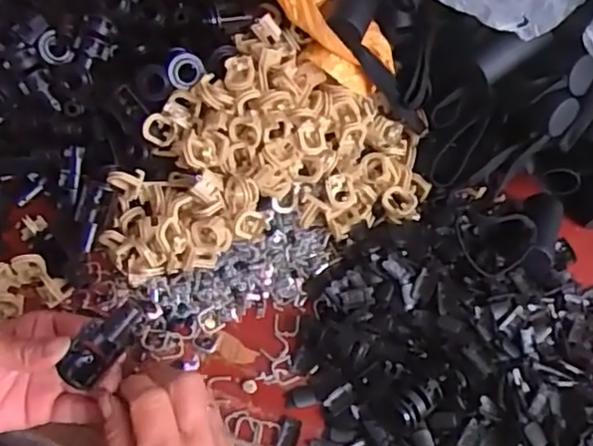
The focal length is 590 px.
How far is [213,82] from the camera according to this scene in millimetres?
459

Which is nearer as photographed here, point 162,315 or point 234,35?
point 162,315

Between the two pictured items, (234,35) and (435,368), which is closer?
(435,368)

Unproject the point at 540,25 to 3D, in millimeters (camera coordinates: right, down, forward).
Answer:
(172, -139, 418)

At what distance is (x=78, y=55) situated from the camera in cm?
45.7

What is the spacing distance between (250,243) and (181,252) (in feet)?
0.170

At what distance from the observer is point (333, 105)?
1.542ft

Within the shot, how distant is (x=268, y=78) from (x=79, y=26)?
15.2 cm

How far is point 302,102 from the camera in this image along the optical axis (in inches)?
18.36

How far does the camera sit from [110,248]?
452mm

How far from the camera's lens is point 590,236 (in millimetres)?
504

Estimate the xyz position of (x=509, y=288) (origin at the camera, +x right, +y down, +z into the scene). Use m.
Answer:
(0.162, 0.049, 0.449)

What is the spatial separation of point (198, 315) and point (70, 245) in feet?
0.360

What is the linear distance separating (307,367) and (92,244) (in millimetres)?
188

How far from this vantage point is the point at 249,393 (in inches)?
16.71

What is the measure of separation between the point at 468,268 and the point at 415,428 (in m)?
0.125

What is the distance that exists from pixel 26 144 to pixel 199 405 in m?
0.268

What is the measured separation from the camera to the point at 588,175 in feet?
1.546

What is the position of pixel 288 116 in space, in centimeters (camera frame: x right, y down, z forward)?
(-0.6, -8.1, 45.4)

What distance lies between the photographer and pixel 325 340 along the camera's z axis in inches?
16.67
